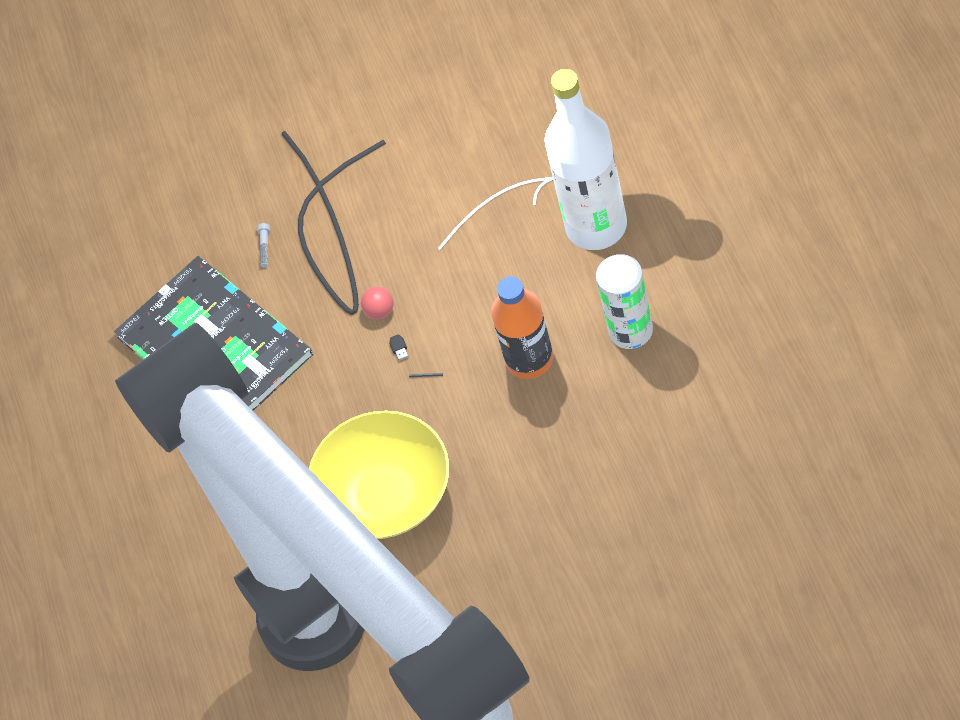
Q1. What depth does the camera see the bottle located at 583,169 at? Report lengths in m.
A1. Somewhere near 3.39 metres.

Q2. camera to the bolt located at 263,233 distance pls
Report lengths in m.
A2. I'd estimate 3.61 metres.

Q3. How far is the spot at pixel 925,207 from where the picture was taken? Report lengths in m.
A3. The spot at pixel 925,207 sits about 3.50 metres away.

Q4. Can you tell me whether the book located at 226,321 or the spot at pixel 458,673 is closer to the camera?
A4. The spot at pixel 458,673 is closer to the camera.

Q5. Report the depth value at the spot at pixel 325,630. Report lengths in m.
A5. About 3.30 metres.

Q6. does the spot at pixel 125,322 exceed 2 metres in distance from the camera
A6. yes

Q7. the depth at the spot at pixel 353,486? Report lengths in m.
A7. I'd say 3.42 metres.

